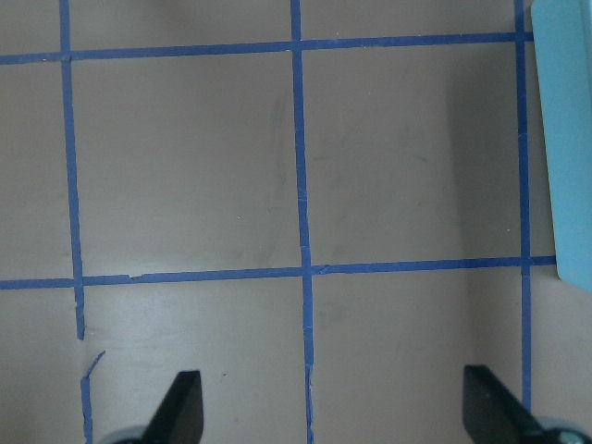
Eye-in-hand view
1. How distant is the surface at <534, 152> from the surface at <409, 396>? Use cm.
29.8 cm
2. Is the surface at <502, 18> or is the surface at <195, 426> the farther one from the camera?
the surface at <502, 18>
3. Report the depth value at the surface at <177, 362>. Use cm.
47.0 cm
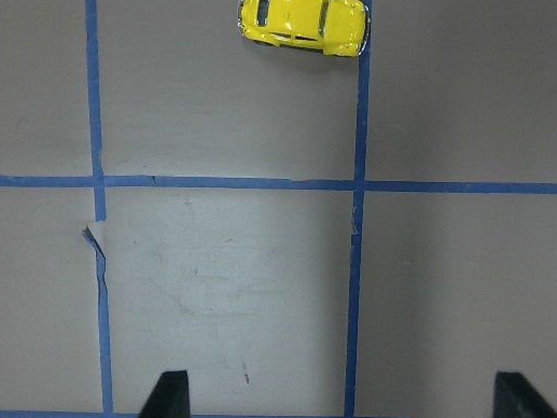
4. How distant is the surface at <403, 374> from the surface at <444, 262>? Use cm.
12.1 cm
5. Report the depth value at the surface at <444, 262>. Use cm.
47.6 cm
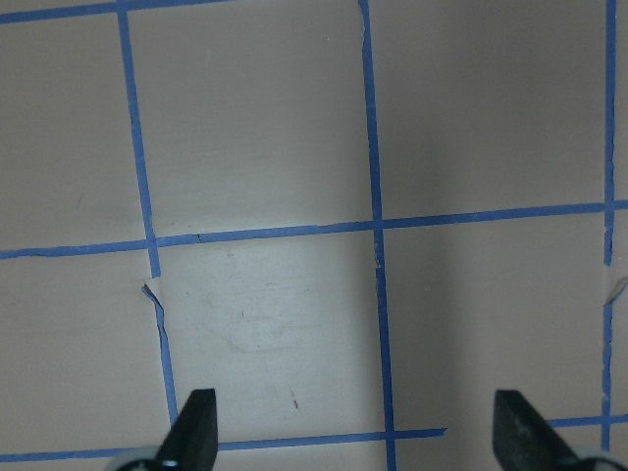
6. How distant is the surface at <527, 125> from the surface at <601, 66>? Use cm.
9.2 cm
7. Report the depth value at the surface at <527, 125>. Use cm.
46.4 cm
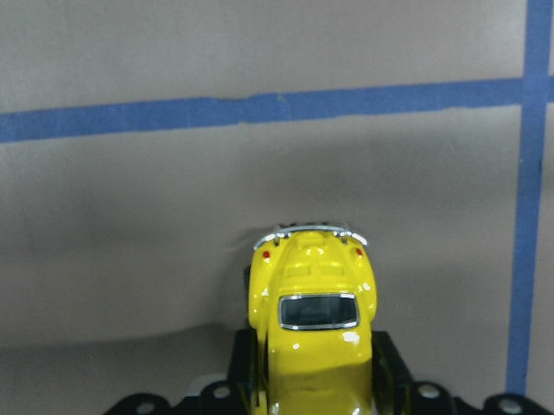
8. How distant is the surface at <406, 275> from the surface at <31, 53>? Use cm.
16.5 cm
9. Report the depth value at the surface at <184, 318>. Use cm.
16.8 cm
